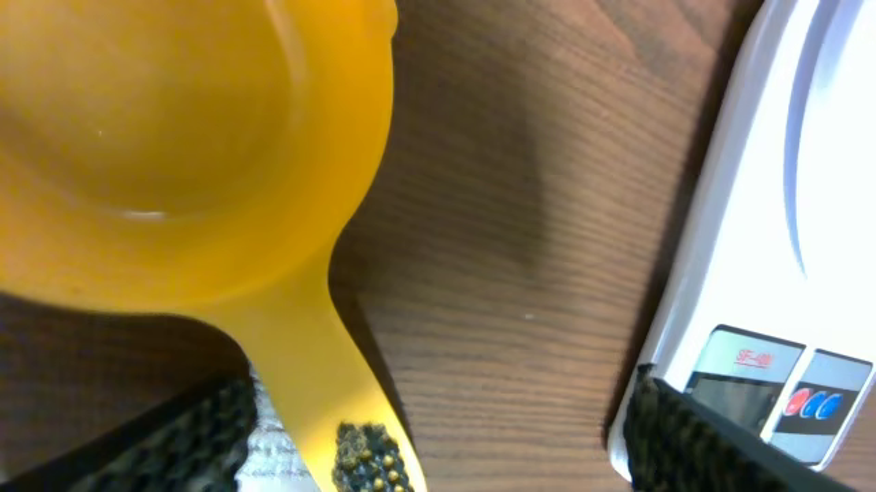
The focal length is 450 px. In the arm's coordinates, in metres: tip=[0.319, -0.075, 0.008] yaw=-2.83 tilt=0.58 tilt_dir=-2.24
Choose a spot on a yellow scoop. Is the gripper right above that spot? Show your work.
Yellow scoop: pixel (196, 110)
Going straight down, the gripper lands at: (396, 365)
Gap right in the picture ≈ -0.041 m
Gap up in the picture ≈ 0.061 m
Picture right, in the arm's axes = (cos(yaw), sin(yaw)) = (cos(-2.83), sin(-2.83)) = (-0.952, -0.307)
Picture up, in the arm's axes = (-sin(yaw), cos(yaw)) = (0.307, -0.952)
Move = gap right · picture right + gap up · picture up = -0.041 · (-0.952, -0.307) + 0.061 · (0.307, -0.952) = (0.058, -0.045) m
Target = tip + move = (0.319, -0.075) + (0.058, -0.045) = (0.377, -0.120) m
Distance to move = √(0.058² + (-0.045)²) = 0.073 m
Lined up (within 0.02 m)? 0.073 ≥ 0.02, so no
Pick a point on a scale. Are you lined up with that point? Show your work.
Scale: pixel (761, 340)
Going straight down, the gripper lands at: (396, 365)
Gap right in the picture ≈ 0.130 m
Gap up in the picture ≈ -0.008 m, after correcting for the viewing angle (in raw pixels, the point is above the landing spot)
Picture right, in the arm's axes = (cos(yaw), sin(yaw)) = (cos(-2.83), sin(-2.83)) = (-0.952, -0.307)
Picture up, in the arm's axes = (-sin(yaw), cos(yaw)) = (0.307, -0.952)
Move = gap right · picture right + gap up · picture up = 0.130 · (-0.952, -0.307) + (-0.008) · (0.307, -0.952) = (-0.126, -0.032) m
Target = tip + move = (0.319, -0.075) + (-0.126, -0.032) = (0.193, -0.107) m
Distance to move = √((-0.126)² + (-0.032)²) = 0.130 m
Lined up (within 0.02 m)? 0.130 ≥ 0.02, so no
